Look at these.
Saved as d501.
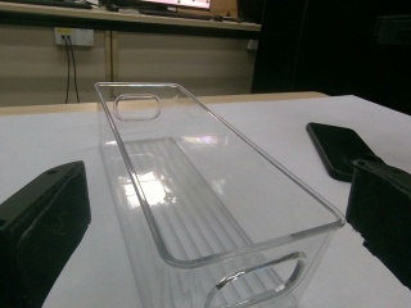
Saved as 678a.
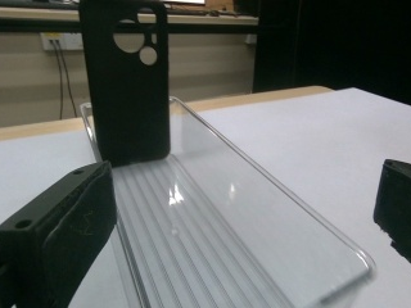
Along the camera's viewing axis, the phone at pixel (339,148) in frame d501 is 0.386 m out.
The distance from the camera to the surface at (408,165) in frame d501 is 0.398 m.
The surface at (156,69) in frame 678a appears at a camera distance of 0.285 m.
